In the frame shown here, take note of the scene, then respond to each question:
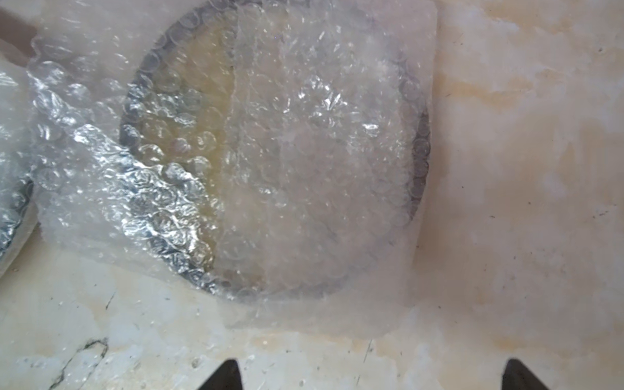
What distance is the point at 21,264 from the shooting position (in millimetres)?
198

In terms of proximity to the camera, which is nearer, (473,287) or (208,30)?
(473,287)

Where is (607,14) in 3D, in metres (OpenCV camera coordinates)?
(0.191, -0.109, 0.193)

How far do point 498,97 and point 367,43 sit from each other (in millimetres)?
85

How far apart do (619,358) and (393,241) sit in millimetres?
142

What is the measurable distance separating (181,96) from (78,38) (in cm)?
6.5

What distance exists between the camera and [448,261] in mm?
184

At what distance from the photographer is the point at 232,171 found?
0.197m

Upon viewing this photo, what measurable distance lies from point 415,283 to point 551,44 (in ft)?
0.534

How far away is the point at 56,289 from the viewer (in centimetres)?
19.6

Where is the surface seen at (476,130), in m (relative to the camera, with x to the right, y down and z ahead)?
(0.098, -0.036, 0.191)

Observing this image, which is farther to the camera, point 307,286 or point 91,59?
point 91,59

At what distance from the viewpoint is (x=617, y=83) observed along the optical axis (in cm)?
18.7

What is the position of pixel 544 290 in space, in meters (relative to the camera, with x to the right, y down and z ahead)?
(0.132, 0.051, 0.177)

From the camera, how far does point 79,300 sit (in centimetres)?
19.4

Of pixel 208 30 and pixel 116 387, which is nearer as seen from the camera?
pixel 116 387

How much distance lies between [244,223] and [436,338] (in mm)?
119

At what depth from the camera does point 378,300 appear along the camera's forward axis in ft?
0.605

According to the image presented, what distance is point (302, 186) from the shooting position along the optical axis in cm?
19.4

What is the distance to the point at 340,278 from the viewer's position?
187mm

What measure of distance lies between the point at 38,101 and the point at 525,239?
278mm
